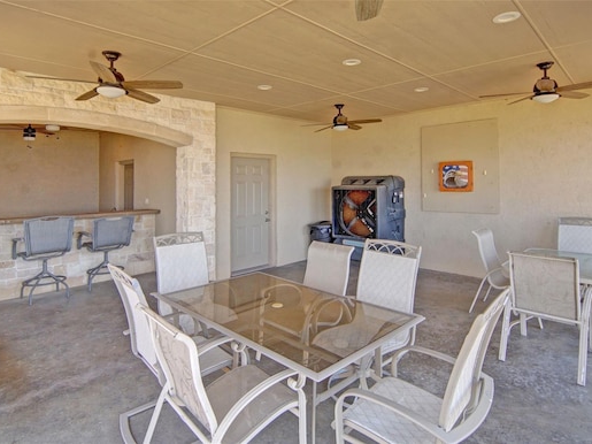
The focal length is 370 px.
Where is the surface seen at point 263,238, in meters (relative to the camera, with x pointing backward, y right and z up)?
(-6.50, -0.56, -0.29)

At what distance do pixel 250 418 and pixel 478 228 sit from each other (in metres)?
5.00

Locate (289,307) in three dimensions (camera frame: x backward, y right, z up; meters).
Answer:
(-2.61, -0.05, -0.61)

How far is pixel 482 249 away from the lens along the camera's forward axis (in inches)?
154

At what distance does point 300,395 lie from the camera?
1722mm

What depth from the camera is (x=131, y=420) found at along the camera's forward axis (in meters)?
2.31

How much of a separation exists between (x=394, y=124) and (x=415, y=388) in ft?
17.2

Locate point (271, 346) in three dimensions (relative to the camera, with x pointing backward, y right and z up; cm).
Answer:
(-195, -13, -66)

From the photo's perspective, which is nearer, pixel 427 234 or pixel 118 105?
pixel 118 105

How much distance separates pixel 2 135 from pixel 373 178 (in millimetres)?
7476

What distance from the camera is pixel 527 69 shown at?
373 cm

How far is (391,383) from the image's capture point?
1891 millimetres

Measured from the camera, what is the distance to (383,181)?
6030 millimetres

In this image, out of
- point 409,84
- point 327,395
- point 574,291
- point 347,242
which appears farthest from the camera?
point 347,242

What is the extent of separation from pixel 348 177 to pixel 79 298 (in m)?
4.49

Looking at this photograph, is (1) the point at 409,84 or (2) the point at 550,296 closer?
(2) the point at 550,296

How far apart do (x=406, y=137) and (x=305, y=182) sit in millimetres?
1968

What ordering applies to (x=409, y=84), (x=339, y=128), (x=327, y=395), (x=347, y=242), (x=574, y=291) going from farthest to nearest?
1. (x=347, y=242)
2. (x=339, y=128)
3. (x=409, y=84)
4. (x=574, y=291)
5. (x=327, y=395)

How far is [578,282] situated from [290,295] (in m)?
2.12

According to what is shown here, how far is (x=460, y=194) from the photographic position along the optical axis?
5.69m

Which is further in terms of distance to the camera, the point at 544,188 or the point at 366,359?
the point at 544,188

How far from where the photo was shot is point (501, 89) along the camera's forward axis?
456 cm

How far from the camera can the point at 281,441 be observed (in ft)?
6.91
